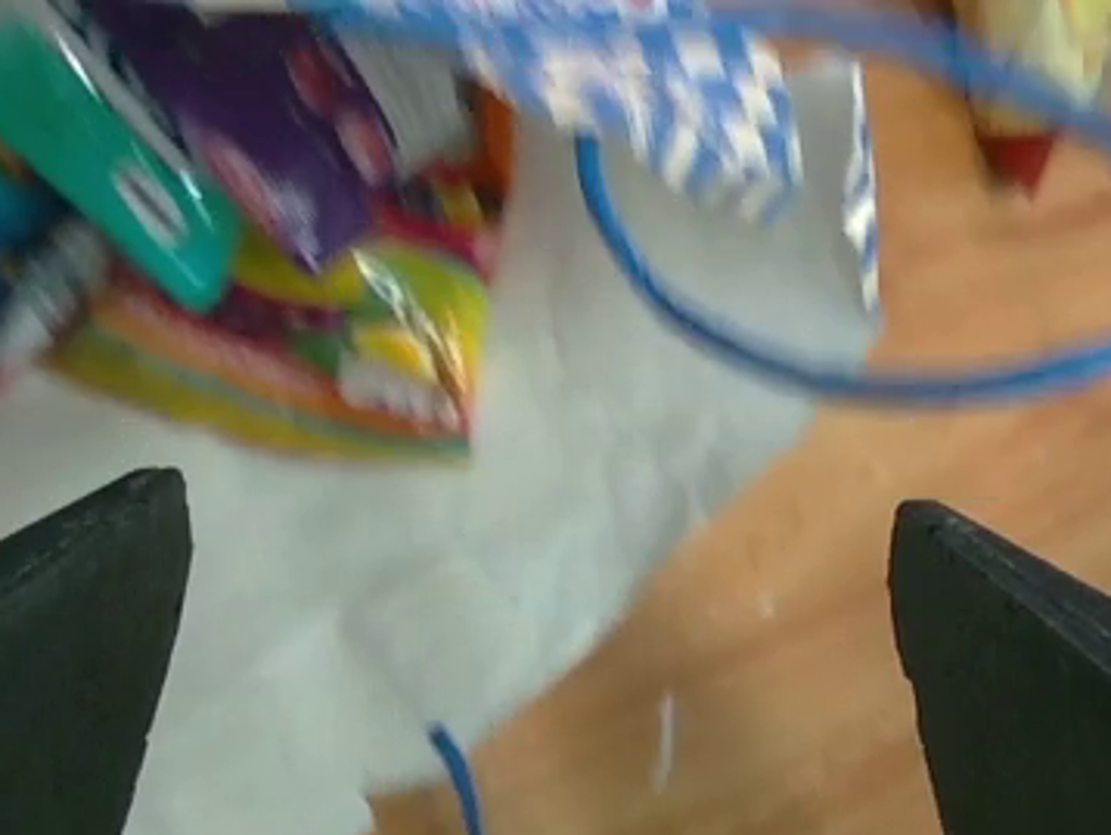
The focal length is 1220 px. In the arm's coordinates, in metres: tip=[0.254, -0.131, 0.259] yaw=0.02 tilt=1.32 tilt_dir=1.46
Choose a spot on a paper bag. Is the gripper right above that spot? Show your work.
Paper bag: at (460, 538)
Where the gripper would land: (154, 718)
Offset right in the picture ≈ 0.071 m
Offset up in the picture ≈ 0.053 m
Picture right, in the arm's axes = (cos(yaw), sin(yaw)) = (cos(0.02), sin(0.02)) = (1.000, 0.020)
Picture up, in the arm's axes = (-sin(yaw), cos(yaw)) = (-0.020, 1.000)
Move = offset right × picture right + offset up × picture up = 0.071 × (1.000, 0.020) + 0.053 × (-0.020, 1.000) = (0.070, 0.054) m
New position = tip + move = (0.254, -0.131) + (0.070, 0.054) = (0.324, -0.077) m
Length of the move = √(0.070² + 0.054²) = 0.088 m
Lined up (within 0.02 m)? 0.088 ≥ 0.02, so no
